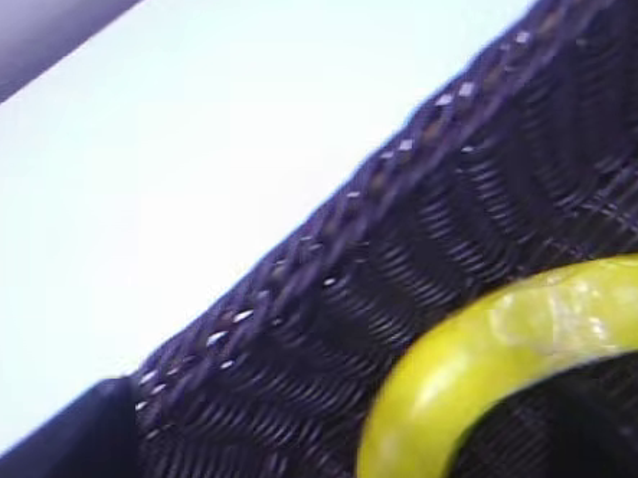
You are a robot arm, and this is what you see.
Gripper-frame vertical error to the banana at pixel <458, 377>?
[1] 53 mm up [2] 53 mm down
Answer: 2
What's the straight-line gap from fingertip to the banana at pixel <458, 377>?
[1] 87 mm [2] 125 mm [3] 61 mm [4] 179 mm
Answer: 2
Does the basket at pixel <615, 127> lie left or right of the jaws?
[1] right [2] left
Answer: 1
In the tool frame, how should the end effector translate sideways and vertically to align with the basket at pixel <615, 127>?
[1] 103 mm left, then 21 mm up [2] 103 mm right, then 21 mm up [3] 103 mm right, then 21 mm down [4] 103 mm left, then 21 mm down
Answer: 2
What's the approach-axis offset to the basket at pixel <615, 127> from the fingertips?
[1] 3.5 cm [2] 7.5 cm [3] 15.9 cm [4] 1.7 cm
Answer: 3
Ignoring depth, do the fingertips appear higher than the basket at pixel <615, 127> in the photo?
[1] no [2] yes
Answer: 1
